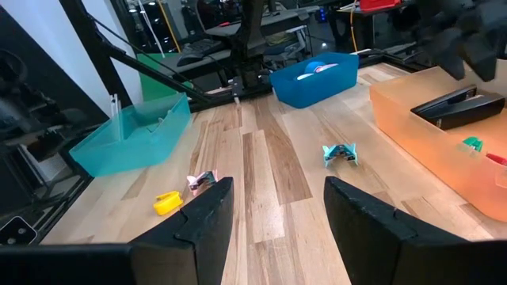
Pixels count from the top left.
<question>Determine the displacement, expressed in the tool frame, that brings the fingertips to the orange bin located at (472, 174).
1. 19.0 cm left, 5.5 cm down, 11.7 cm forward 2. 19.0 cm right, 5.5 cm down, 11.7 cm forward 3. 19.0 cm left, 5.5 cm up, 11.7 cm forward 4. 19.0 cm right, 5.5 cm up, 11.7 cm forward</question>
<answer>2. 19.0 cm right, 5.5 cm down, 11.7 cm forward</answer>
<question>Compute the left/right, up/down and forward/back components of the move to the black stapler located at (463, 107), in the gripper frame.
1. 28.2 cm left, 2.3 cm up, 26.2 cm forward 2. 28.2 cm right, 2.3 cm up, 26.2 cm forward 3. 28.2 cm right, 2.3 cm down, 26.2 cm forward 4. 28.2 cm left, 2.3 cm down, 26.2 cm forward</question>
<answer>3. 28.2 cm right, 2.3 cm down, 26.2 cm forward</answer>
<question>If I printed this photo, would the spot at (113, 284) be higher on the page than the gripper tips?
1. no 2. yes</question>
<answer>1. no</answer>
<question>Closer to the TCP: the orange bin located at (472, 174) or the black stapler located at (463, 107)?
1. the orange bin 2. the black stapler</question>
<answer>1. the orange bin</answer>
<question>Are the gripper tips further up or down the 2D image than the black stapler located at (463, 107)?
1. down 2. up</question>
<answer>1. down</answer>
